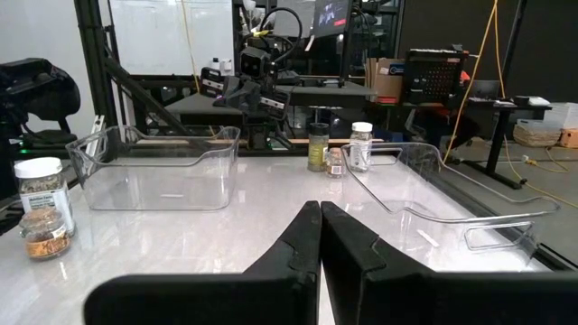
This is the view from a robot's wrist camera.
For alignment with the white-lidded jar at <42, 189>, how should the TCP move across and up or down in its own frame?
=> left 325 millimetres, down 102 millimetres
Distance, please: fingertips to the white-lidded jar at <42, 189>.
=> 412 millimetres
